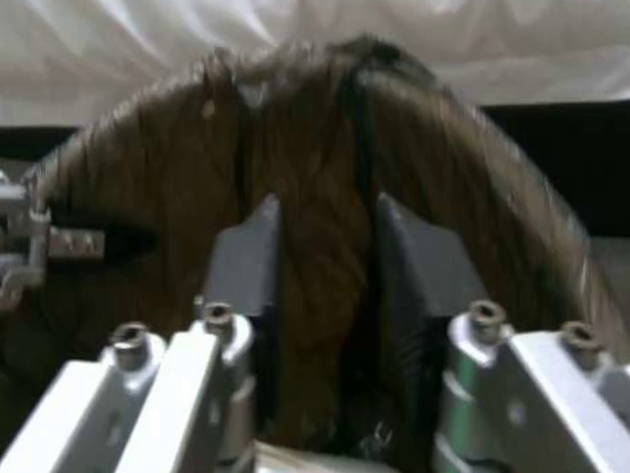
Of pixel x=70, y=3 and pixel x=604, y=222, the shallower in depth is pixel x=70, y=3.
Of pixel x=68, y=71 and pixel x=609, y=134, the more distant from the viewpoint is pixel x=609, y=134.
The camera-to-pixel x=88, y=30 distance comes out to 14.6in.
